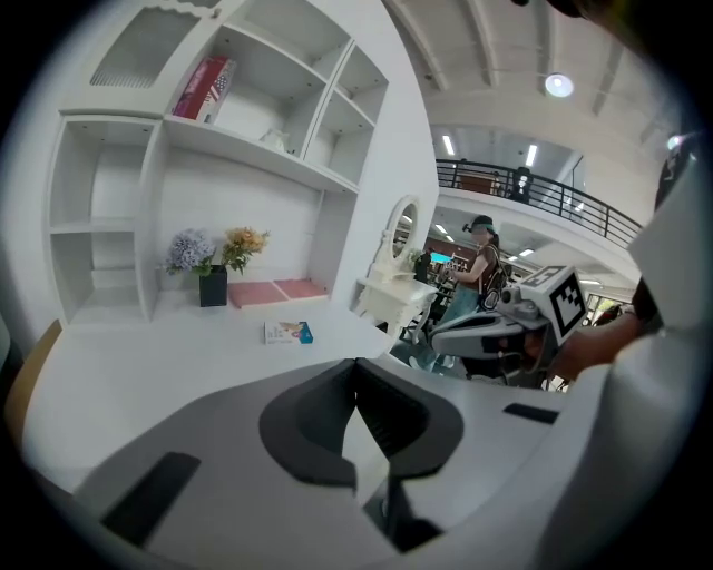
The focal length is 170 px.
Prompt: How much is the distance from the spot at pixel <404, 229> to the spot at pixel <338, 156> (cm)? Reply in plain English.
Response: Between the spot at pixel <404, 229> and the spot at pixel <338, 156>, the distance is 114 cm.

Prompt: At what distance from the camera does the spot at pixel <256, 227> appear (cm)? Reply in plain English.
Response: From the lens, the spot at pixel <256, 227> is about 65 cm away.

Prompt: Distance of the spot at pixel <425, 258> from camera < 450 cm?
Response: yes

